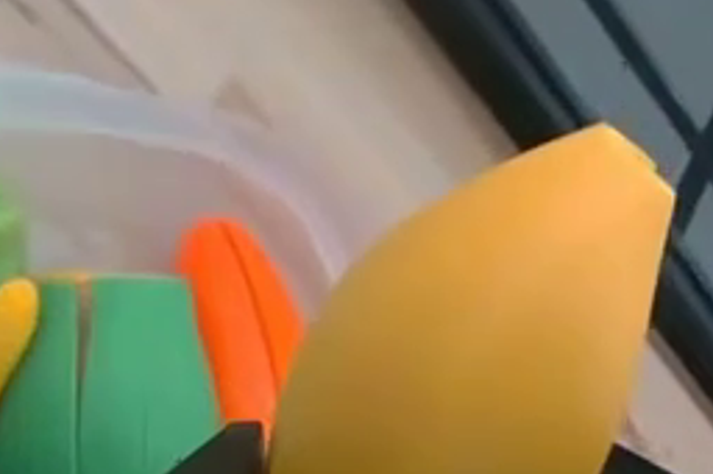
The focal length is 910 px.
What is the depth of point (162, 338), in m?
0.168
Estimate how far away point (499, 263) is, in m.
0.079
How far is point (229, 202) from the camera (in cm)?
21.3
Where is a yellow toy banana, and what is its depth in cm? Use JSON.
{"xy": [472, 349], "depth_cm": 7.9}
